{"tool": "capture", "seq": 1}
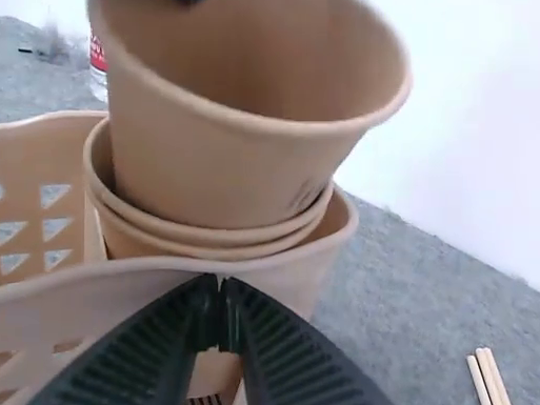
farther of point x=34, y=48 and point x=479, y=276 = Point x=34, y=48.
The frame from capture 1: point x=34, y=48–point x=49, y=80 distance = 8.7 centimeters.
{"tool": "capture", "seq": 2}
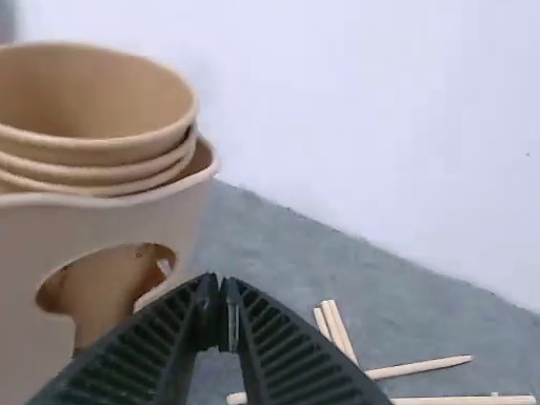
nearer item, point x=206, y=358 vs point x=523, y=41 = Point x=206, y=358.
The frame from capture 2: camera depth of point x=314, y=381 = 9.2 centimeters.
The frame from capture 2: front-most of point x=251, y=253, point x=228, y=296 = Point x=228, y=296.
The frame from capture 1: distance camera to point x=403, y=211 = 47.4 centimeters.
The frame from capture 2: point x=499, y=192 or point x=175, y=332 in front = Point x=175, y=332.
